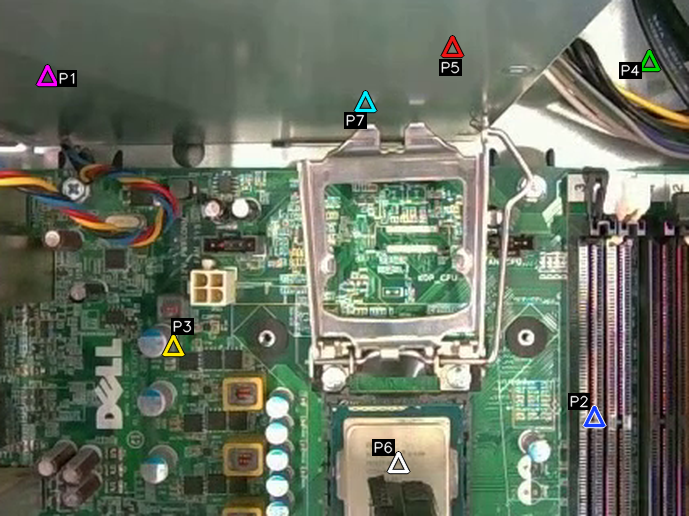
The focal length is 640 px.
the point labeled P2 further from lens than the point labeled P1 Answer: Yep.
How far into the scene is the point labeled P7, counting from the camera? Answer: About 0.141 meters from the camera.
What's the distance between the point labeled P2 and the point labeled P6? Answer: Close to 0.057 meters.
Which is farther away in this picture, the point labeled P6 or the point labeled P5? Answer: The more distant is the point labeled P6.
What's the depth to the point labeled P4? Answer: Roughly 0.191 meters from the viewpoint.
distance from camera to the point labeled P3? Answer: I'd say 0.188 meters.
